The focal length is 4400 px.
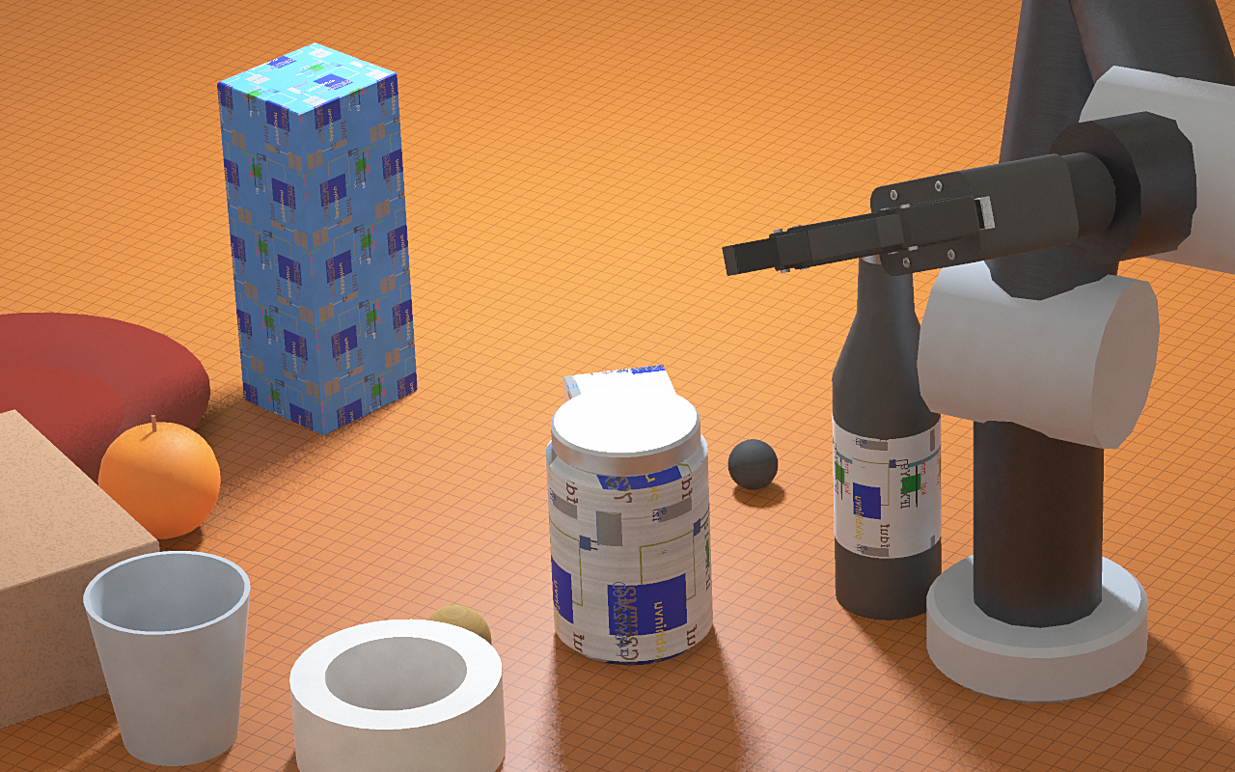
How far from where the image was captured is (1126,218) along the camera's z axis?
211.5 centimetres

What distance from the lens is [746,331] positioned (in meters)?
2.79

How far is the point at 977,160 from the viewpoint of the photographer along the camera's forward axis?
3.00m

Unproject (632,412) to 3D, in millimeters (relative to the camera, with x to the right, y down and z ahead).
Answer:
(8, 15, 2407)

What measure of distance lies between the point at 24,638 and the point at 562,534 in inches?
11.69

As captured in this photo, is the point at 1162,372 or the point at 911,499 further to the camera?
the point at 1162,372

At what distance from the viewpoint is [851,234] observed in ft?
6.55

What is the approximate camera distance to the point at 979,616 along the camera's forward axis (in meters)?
2.39

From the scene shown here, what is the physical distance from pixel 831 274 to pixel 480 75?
0.42 meters

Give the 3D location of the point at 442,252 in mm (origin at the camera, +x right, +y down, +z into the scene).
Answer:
(-116, -88, 2906)

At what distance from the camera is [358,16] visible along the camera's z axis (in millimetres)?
3272

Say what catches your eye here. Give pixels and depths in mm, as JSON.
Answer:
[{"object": "bottle", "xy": [885, 456], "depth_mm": 2414}]

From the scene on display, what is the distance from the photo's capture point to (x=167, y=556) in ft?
7.80

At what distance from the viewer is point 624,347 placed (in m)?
2.77

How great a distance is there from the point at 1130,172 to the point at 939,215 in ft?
0.48

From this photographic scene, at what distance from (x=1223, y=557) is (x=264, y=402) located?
0.60m

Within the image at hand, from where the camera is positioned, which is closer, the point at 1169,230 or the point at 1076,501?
the point at 1169,230

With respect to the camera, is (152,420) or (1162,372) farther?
(1162,372)
